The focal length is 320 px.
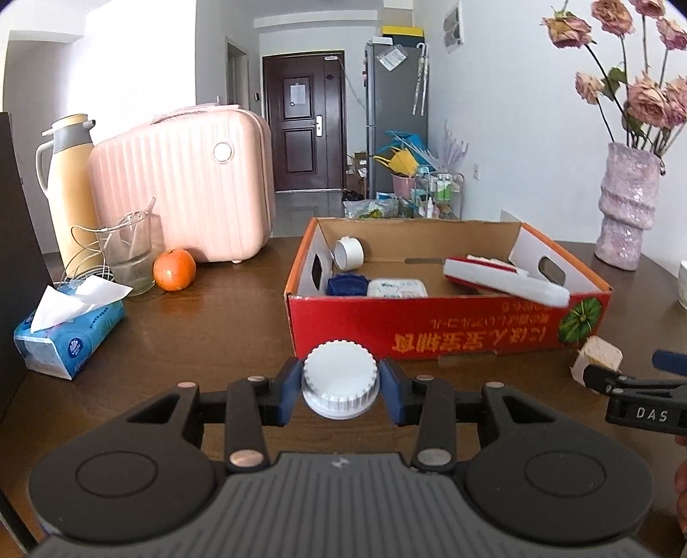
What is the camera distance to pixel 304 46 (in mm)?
3566

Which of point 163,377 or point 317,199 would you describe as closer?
point 163,377

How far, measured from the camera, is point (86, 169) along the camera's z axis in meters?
0.410

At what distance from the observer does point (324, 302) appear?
249mm

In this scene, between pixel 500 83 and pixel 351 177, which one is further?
pixel 351 177

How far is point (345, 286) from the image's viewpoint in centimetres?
37.6

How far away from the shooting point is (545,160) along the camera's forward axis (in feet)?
3.266

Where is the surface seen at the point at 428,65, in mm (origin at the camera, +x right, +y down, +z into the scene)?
(782, -1989, 2325)

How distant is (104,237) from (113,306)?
4.70 inches

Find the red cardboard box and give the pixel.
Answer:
(430, 326)

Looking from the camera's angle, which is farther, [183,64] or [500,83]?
[183,64]

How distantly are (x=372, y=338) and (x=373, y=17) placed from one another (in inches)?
182.52

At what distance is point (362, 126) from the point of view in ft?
13.713

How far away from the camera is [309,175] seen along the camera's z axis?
454.3 cm

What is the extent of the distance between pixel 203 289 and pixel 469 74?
6.526ft

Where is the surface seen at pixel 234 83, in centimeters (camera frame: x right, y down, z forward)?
(-128.0, -242.3, 311.9)

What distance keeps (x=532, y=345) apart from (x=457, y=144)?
6.697 ft

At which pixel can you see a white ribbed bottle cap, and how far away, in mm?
(340, 380), 136 mm

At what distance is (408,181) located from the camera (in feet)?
7.897
